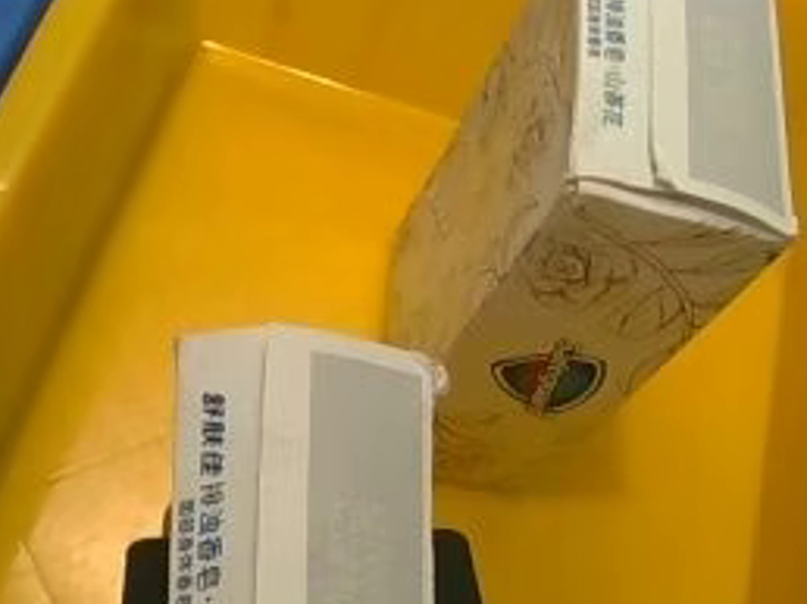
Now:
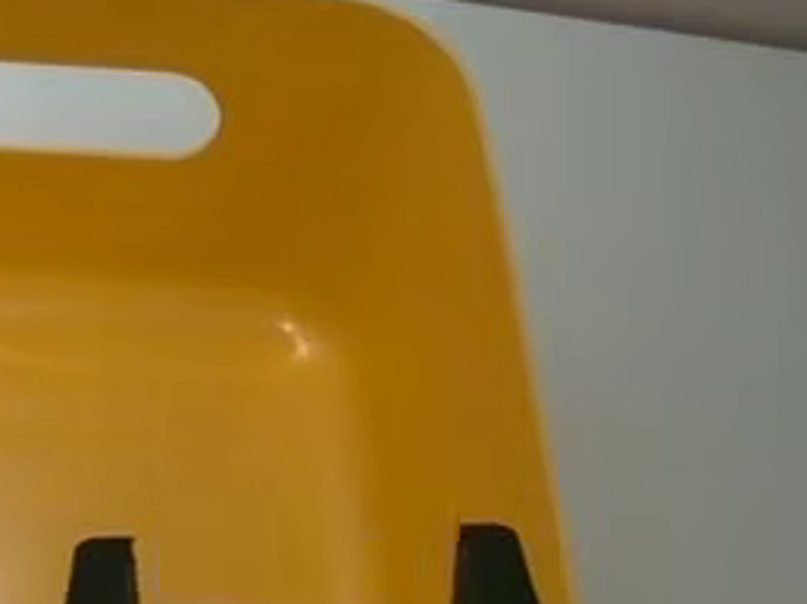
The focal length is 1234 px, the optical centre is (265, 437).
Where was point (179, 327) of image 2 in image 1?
out of view
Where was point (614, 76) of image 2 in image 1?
out of view
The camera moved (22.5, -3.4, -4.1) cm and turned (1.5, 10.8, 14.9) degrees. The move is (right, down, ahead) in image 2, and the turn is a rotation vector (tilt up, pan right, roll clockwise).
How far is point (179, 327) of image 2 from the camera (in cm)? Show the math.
Same point in image 1: out of view, so can't triangulate
Depth ~ 39.8 cm
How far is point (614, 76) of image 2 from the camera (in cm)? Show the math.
Same point in image 1: out of view, so can't triangulate
Depth ~ 50.6 cm
